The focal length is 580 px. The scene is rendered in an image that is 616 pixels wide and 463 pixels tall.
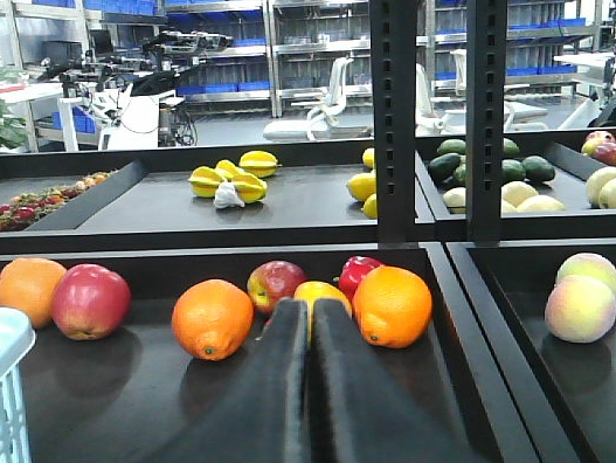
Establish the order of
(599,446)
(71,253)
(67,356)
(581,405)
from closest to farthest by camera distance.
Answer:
(599,446), (581,405), (67,356), (71,253)

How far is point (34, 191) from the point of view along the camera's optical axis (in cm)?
151.2

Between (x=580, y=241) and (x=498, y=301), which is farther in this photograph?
(x=580, y=241)

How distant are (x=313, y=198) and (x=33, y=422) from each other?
2.635ft

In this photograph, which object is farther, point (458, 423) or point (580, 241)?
point (580, 241)

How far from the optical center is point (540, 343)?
2.230ft

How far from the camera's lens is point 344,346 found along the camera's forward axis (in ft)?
0.317

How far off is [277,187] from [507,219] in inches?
25.82

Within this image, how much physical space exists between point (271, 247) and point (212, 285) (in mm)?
257

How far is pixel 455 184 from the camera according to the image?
4.137ft

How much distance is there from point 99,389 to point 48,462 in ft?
0.371

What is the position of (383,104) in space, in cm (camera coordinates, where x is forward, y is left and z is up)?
(77.7, -10.4, 17.2)

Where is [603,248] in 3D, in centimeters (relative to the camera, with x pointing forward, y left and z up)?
(77.7, -39.4, -2.2)

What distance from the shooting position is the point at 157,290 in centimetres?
86.1

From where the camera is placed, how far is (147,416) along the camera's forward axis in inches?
23.74

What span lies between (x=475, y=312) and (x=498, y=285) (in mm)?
115

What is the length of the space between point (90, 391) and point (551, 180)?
3.400 ft

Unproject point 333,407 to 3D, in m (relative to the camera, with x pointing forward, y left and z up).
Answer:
(0.081, -0.004, -0.024)

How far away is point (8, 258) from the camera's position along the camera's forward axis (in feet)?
2.844

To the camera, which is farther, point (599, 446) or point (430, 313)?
point (430, 313)

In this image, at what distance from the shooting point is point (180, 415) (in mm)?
600

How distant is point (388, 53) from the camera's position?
75.1cm

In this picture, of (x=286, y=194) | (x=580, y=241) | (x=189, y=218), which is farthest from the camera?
(x=286, y=194)
